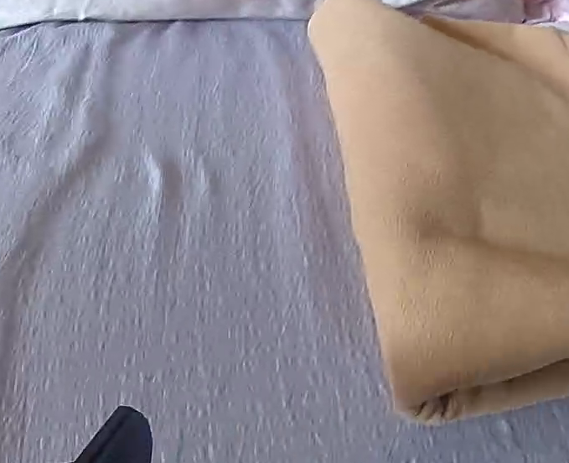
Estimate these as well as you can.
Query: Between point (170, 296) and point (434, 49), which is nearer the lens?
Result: point (170, 296)
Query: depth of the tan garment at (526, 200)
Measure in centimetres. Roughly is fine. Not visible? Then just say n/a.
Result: 18 cm
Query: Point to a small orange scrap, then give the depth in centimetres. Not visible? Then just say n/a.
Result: n/a
